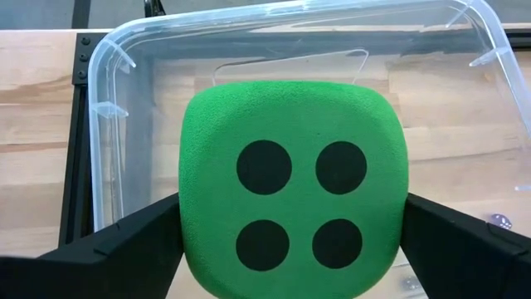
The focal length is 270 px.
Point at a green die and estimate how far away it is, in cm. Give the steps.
Location: (292, 211)
Opposite edges: (179, 189), (407, 189)
Span in pixels = 407 - 179 = 228 px
Actual span ≈ 7.5 cm
Distance from the camera = focal length × actual span / span in pixels = 270 × 7.5 / 228 = 8.9 cm
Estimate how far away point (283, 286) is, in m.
0.088
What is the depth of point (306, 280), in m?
0.089
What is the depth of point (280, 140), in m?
0.084
